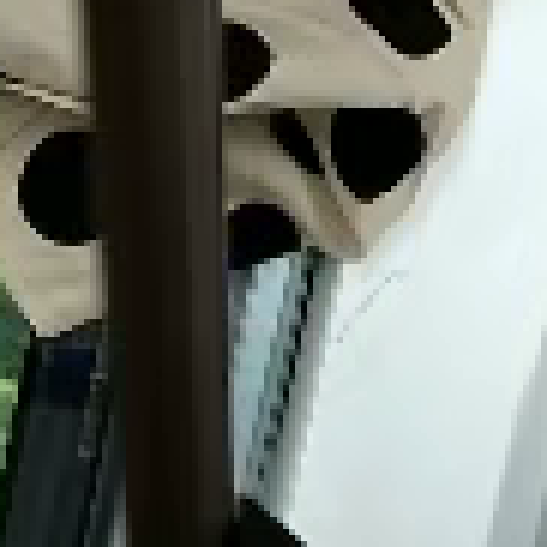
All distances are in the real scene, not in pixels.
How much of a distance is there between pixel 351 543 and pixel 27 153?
0.132m

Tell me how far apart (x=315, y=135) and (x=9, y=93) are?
0.241ft

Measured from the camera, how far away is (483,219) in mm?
377

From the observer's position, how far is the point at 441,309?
376 millimetres

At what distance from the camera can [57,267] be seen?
0.338m

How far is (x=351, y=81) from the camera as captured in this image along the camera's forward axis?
0.329m

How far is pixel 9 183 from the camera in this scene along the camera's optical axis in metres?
0.335

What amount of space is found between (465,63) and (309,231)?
55 mm

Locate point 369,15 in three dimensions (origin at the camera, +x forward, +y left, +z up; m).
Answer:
(0.333, -0.022, 0.059)

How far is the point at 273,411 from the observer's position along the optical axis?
36.7cm

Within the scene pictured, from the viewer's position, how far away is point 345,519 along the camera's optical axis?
37.5 centimetres

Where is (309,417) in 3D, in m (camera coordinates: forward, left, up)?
(0.369, -0.009, -0.037)

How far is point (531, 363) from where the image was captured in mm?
385

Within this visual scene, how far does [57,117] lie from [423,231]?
3.91 inches

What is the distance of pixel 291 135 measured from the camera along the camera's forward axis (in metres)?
0.347

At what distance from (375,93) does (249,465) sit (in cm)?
10.1

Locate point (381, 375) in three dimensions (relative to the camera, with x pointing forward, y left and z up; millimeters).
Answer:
(373, -28, -26)

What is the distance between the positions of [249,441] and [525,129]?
10.7 centimetres
